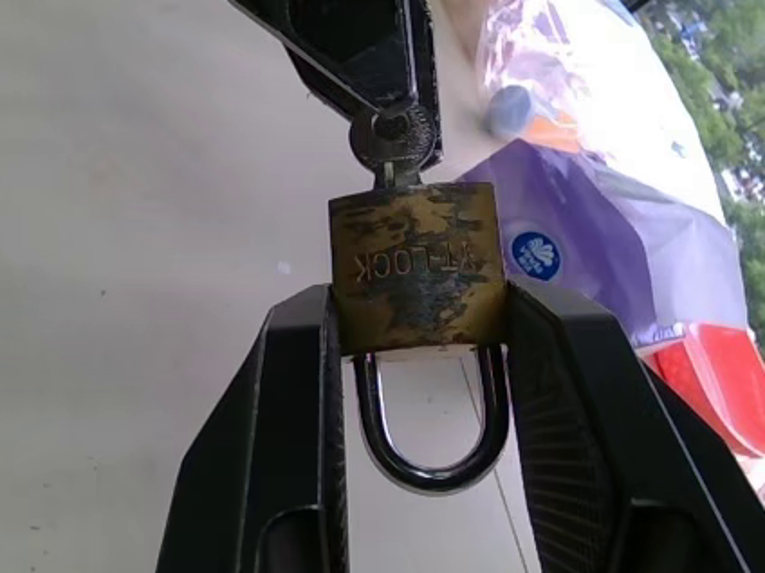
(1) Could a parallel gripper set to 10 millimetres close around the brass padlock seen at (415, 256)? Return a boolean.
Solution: False
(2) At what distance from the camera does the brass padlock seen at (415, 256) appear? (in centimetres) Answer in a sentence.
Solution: From the lens, the brass padlock seen at (415, 256) is about 9.7 centimetres away.
